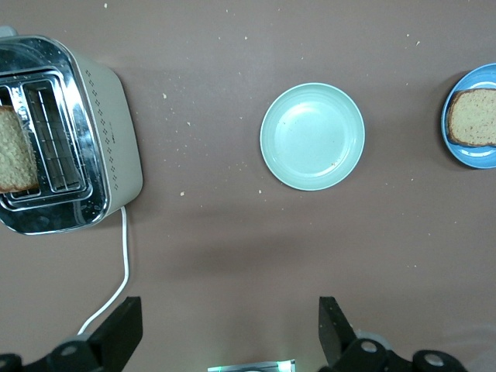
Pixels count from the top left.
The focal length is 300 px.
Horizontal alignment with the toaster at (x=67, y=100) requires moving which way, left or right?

left

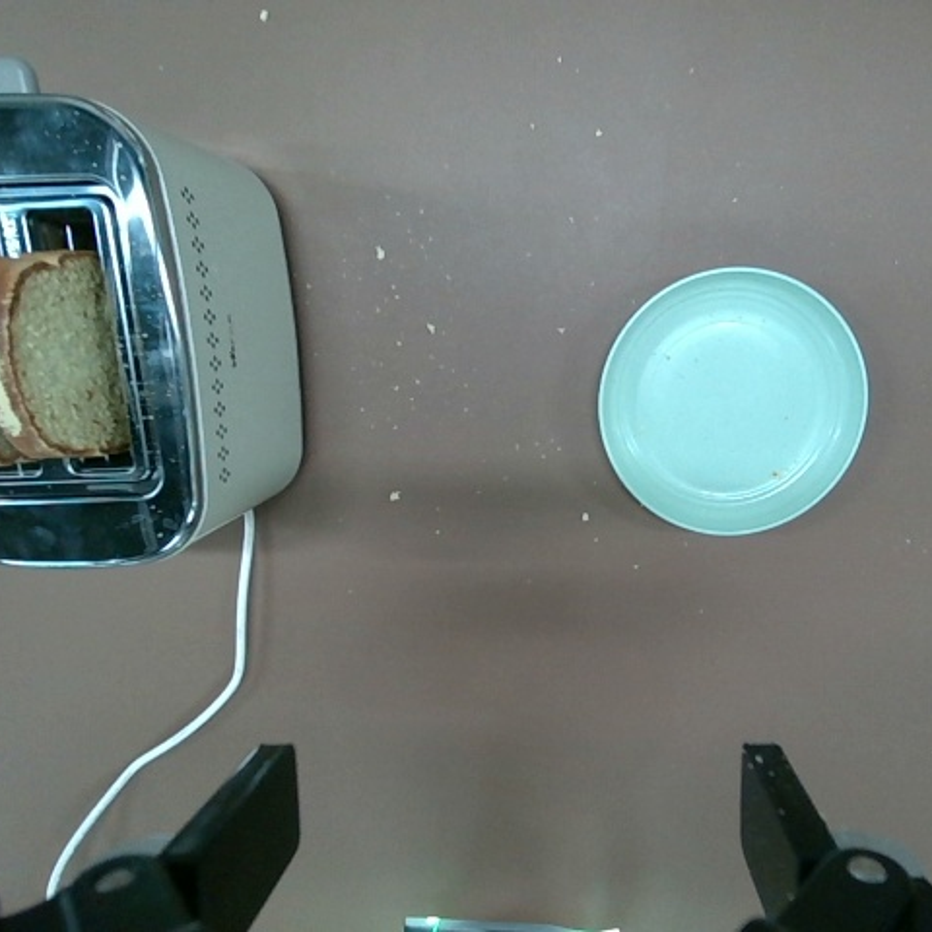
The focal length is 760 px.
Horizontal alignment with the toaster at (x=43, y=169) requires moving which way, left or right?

left

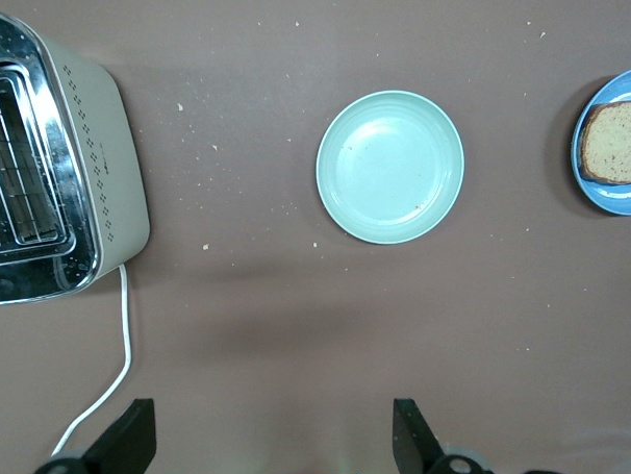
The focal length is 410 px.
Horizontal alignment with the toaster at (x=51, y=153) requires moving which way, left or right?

left

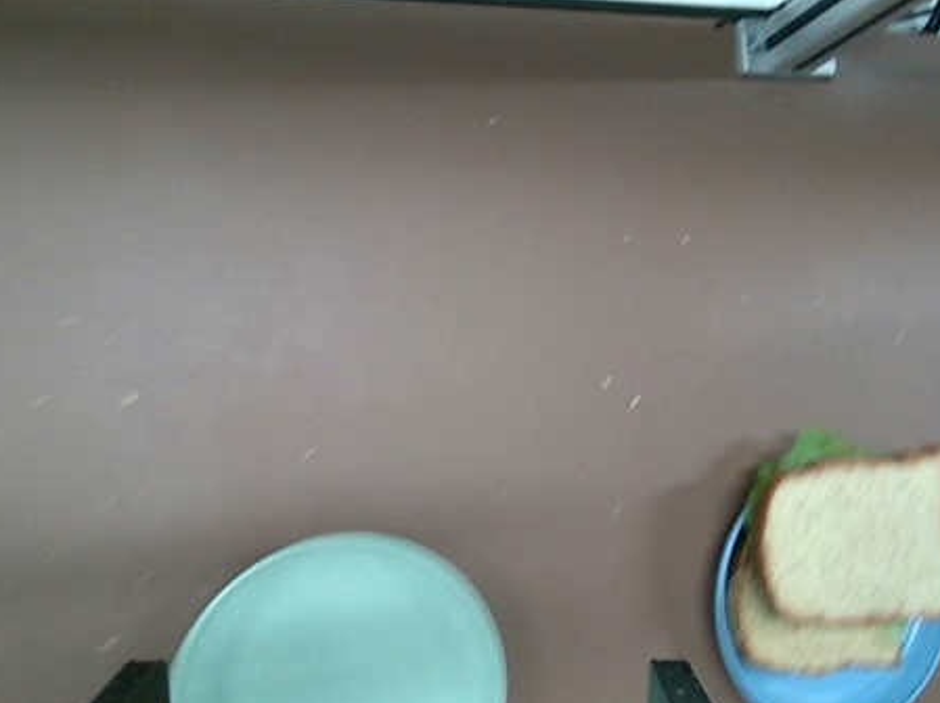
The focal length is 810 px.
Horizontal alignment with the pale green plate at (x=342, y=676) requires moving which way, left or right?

left

